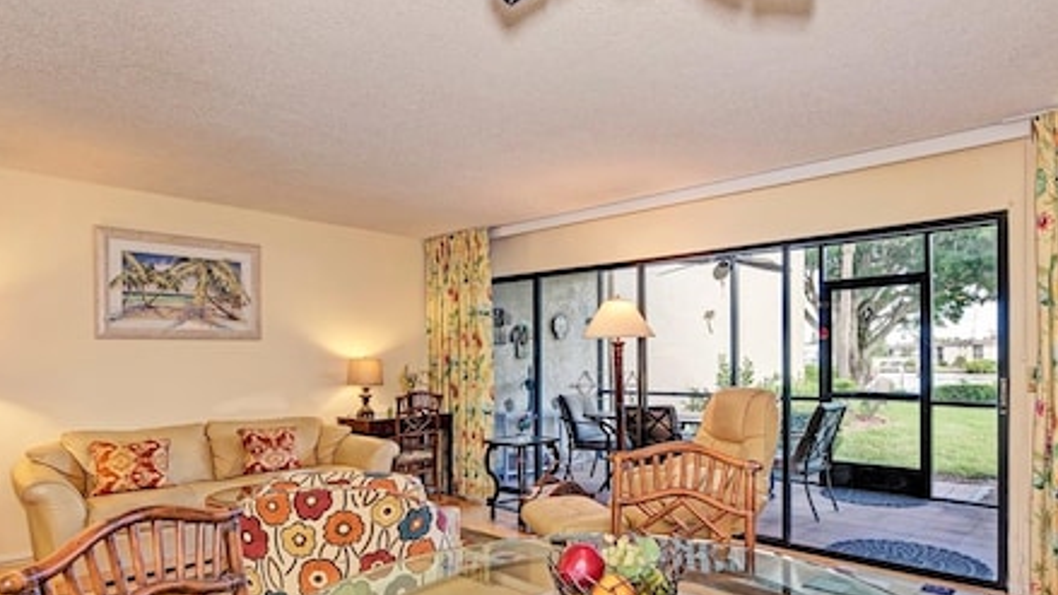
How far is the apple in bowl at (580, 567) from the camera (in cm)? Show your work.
Edges: (582, 541), (582, 592)
True size ≈ 9.7 cm
Apparent size = 592 - 541 = 51 px
Focal length ≈ 660 px
Distance from the camera = focal length * true size / apparent size = 660 * 9.7 / 51 = 125.5 cm
